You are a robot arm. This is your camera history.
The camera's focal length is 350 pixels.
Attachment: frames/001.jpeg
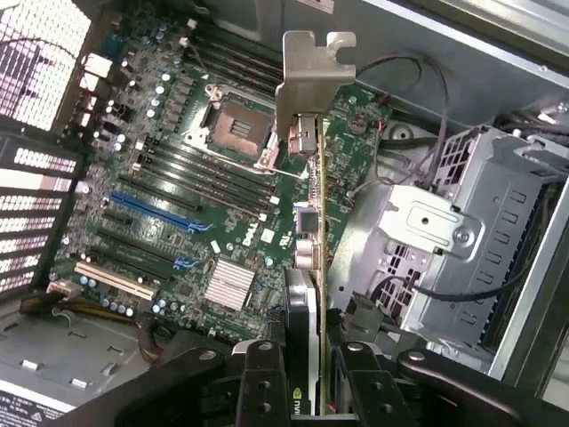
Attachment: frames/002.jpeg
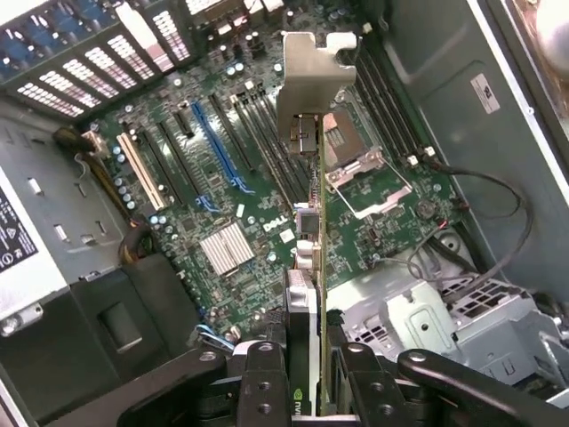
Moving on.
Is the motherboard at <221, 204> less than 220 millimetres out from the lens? nope
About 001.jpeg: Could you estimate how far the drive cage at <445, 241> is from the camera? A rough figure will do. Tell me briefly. The depth is 299 millimetres.
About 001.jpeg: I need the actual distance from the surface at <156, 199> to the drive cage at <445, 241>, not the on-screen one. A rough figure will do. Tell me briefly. Around 286 millimetres.
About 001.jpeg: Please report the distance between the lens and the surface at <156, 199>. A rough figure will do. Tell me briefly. About 371 millimetres.
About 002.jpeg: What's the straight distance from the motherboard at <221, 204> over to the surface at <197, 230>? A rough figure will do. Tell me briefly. Just about 38 millimetres.
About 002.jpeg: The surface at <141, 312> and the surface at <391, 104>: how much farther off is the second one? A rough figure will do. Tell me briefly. The gap is 116 millimetres.
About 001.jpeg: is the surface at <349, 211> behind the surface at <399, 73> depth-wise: yep
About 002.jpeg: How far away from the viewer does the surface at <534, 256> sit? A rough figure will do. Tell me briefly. 316 millimetres from the camera.
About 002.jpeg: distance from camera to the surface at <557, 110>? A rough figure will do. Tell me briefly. About 228 millimetres from the camera.
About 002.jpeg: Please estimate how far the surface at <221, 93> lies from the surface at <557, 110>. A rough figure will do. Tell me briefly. My estimate is 292 millimetres.
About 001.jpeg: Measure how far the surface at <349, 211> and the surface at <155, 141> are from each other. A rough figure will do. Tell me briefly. roughly 219 millimetres
